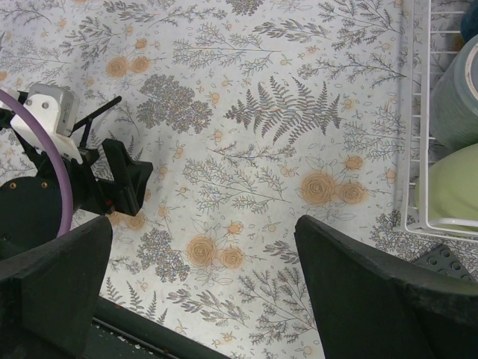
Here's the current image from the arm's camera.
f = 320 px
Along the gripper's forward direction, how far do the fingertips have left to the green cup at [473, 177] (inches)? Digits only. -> 3.2
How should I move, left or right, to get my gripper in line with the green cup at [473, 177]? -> right
